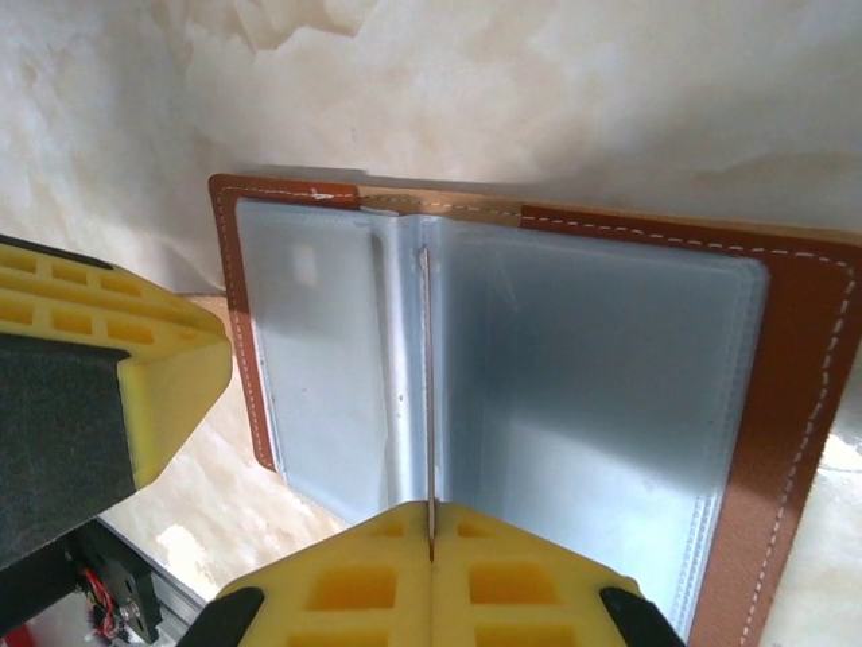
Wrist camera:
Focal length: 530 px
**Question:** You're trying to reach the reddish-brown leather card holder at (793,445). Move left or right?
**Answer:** Confirmed: right.

